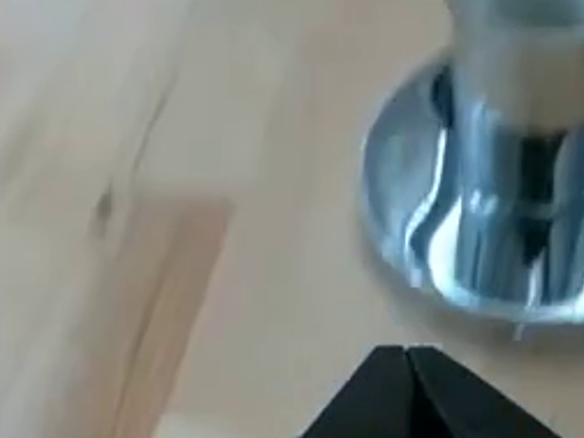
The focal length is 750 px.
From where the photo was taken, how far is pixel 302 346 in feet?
0.66

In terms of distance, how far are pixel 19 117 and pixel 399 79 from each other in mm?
136

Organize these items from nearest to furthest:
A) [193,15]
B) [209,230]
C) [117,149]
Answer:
[209,230] < [117,149] < [193,15]

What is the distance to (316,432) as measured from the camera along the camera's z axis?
0.08m

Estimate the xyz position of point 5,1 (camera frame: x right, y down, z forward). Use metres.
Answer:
(-0.117, -0.089, 0.319)

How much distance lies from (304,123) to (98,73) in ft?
0.28

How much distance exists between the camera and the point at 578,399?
17.6 cm

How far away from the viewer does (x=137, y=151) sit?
254 millimetres

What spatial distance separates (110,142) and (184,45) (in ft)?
0.16

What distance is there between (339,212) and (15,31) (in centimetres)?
16.4

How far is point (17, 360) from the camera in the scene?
0.711ft

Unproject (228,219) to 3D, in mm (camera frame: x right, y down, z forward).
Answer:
(-19, 0, 230)

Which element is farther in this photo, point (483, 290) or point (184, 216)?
point (184, 216)

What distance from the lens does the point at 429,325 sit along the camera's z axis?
7.72 inches

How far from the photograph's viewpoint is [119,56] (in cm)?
28.3

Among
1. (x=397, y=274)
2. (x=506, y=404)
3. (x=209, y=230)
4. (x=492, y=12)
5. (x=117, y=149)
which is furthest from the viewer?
(x=117, y=149)

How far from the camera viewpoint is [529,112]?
156 mm

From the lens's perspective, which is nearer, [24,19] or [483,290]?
[483,290]

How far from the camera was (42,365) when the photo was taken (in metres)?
0.21

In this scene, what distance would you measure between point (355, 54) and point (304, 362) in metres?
0.11

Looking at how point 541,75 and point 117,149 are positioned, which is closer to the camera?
point 541,75

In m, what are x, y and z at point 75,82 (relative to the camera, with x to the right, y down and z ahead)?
(-0.078, -0.049, 0.280)

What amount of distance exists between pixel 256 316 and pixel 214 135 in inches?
2.78
